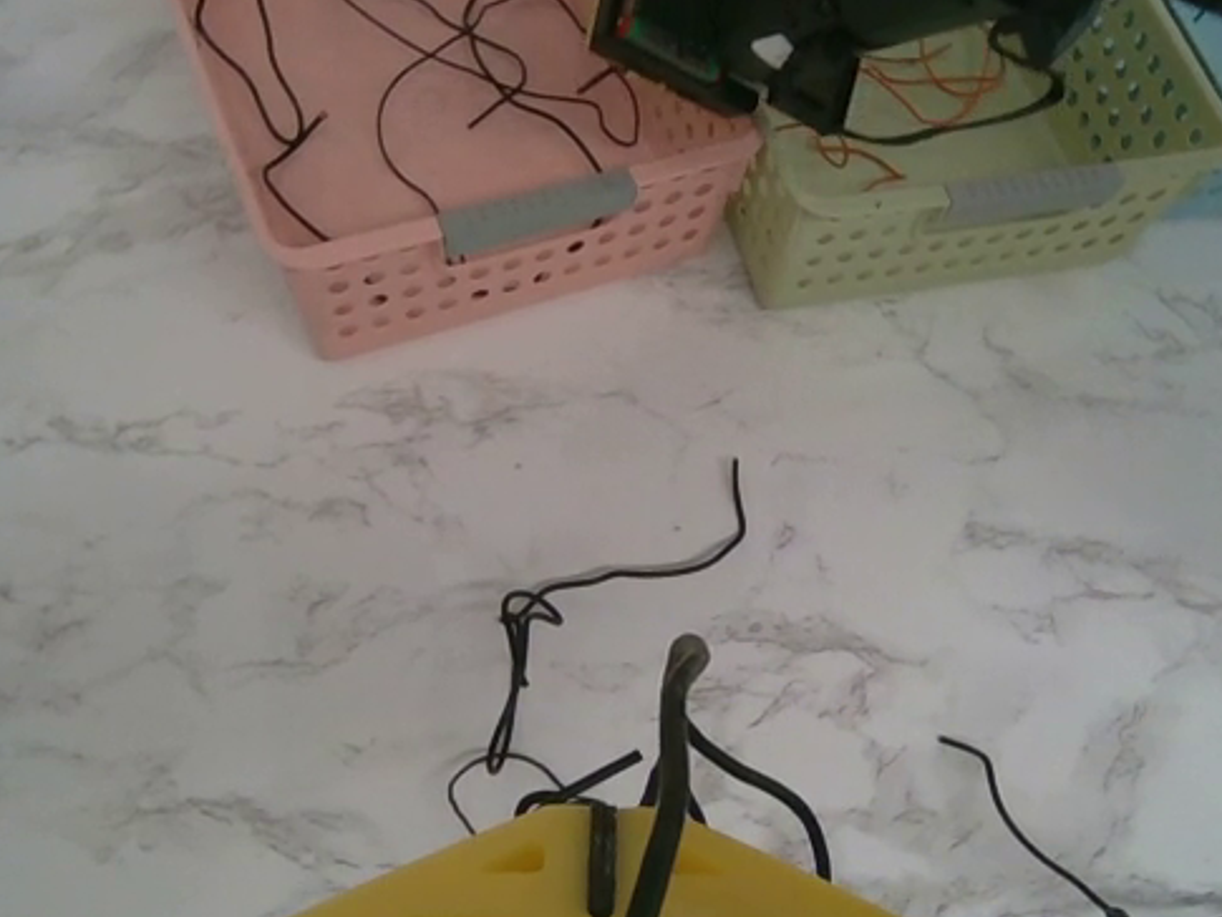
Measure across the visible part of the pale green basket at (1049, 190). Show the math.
True size: about 21.5 cm
Edge pixels: (745, 251), (1212, 90)
Size in pixels = sqrt((1212 - 745)^2 + (251 - 90)^2) = 494 px
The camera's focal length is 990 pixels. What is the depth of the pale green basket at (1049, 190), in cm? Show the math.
Depth = focal length * true size / size in pixels = 990 * 21.5 / 494 = 43.1 cm
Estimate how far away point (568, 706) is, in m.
0.389
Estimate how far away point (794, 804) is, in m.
0.380
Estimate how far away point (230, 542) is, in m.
0.404
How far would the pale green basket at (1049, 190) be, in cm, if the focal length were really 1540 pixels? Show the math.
Depth = focal length * true size / size in pixels = 1540 * 21.5 / 494 = 67.0 cm
